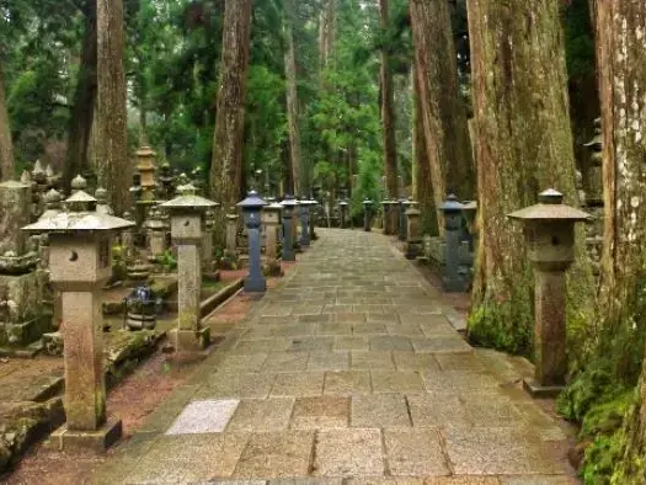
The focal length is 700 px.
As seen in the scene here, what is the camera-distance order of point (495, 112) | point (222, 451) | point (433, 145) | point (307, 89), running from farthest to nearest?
point (307, 89) > point (433, 145) > point (495, 112) > point (222, 451)

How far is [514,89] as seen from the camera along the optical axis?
21.1ft

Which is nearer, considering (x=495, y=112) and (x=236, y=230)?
(x=495, y=112)

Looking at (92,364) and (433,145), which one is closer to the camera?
(92,364)

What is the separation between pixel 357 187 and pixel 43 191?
816 inches

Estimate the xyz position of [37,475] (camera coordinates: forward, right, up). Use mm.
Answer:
(3860, -1536, -1256)

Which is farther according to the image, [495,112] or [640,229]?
[495,112]

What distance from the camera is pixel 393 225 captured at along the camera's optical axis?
25.0m

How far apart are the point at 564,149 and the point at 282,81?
1312cm

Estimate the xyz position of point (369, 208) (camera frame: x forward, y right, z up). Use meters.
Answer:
(29.93, 1.99, 1.44)

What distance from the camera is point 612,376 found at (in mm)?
4092

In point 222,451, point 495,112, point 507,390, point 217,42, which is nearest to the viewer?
point 222,451

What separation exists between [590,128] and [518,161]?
32.1 feet

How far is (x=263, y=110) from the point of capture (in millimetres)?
17932

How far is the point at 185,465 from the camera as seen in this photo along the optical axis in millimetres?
3867

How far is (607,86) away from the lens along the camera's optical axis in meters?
4.29

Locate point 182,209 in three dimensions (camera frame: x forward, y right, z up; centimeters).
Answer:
(687, -135, 32)

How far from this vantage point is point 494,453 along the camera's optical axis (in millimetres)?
3905

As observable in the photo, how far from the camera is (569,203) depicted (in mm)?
6446

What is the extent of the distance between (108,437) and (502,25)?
4795 mm

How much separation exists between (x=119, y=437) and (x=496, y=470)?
7.51ft

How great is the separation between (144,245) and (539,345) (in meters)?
12.4

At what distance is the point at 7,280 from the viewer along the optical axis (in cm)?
654
